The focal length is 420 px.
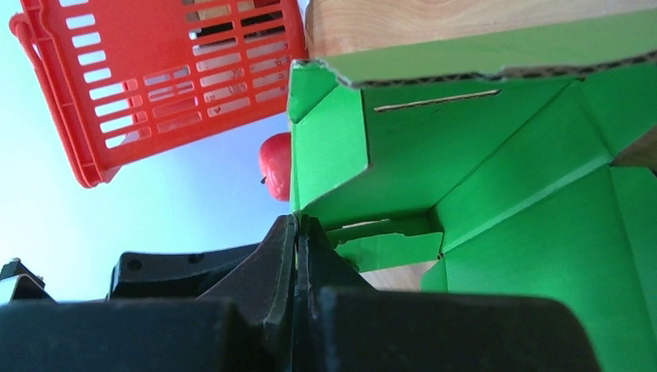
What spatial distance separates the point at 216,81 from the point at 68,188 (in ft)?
1.515

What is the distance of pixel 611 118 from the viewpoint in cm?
10.5

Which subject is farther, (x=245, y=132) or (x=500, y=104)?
(x=245, y=132)

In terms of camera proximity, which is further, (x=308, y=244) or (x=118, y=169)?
(x=118, y=169)

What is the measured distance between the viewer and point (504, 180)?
0.149m

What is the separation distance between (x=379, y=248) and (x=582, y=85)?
111 millimetres

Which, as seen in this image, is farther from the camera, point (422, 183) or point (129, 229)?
point (129, 229)

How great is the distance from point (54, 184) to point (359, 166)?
2.460ft

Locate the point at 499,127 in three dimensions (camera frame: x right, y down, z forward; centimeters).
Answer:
(5.3, -1.8, 13.3)

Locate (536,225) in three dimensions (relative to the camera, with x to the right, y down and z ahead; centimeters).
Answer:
(6.6, 1.2, 13.8)

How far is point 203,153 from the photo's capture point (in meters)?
0.730

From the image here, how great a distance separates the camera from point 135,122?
37.7cm

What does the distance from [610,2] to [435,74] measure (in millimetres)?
55

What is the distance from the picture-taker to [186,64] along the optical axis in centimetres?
37.8

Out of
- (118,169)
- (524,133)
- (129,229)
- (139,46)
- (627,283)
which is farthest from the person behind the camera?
(129,229)

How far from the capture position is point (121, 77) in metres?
0.359

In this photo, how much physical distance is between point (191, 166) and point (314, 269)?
685mm

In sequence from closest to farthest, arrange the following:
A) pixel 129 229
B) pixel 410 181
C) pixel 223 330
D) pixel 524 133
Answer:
pixel 223 330
pixel 524 133
pixel 410 181
pixel 129 229

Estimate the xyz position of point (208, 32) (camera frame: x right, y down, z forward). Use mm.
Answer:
(-113, -145, 382)

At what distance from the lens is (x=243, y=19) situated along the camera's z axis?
1.274 ft

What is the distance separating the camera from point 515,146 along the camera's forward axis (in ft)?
0.458

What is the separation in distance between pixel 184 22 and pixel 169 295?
0.258m

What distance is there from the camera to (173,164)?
2.368ft
